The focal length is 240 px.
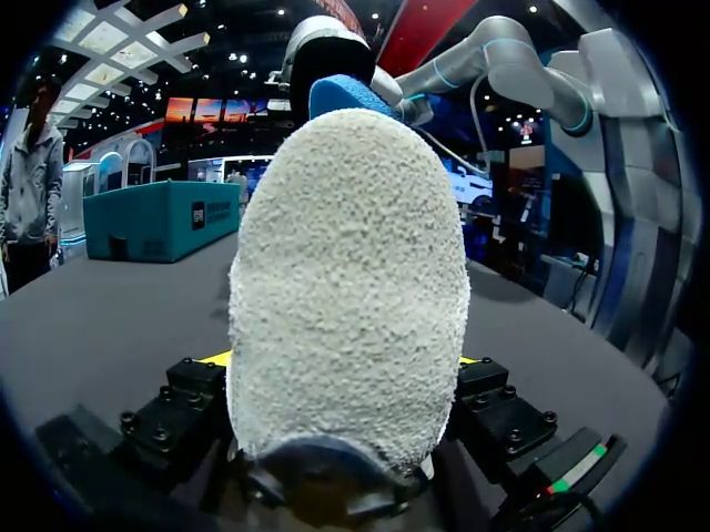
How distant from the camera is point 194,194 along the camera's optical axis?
1.221 feet

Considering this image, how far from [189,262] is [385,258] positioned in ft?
1.307

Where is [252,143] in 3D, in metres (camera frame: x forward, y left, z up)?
(4.469, 2.139, 2.744)

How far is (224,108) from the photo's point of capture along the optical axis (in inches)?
154.35

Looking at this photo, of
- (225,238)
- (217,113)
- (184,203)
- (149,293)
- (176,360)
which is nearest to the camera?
(176,360)

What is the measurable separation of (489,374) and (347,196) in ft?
0.243

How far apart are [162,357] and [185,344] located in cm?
2.5

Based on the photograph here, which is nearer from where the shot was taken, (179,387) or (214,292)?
(179,387)

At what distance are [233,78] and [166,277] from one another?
5.996 metres

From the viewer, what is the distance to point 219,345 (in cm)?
15.7

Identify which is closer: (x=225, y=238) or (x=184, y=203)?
(x=184, y=203)

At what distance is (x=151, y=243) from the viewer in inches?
11.91

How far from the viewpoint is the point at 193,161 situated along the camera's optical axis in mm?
4109

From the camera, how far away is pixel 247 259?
5.4 centimetres

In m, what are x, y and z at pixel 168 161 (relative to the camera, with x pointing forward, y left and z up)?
(3.862, 4.163, 2.420)

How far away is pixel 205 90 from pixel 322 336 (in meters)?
6.294

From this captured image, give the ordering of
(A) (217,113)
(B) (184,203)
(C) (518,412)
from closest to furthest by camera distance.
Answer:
(C) (518,412)
(B) (184,203)
(A) (217,113)

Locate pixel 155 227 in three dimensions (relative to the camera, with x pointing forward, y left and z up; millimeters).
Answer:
(297, 325, 64)

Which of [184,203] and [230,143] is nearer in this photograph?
[184,203]

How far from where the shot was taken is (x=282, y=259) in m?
0.052

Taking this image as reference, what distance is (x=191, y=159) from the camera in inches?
160.42

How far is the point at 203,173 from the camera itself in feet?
14.036
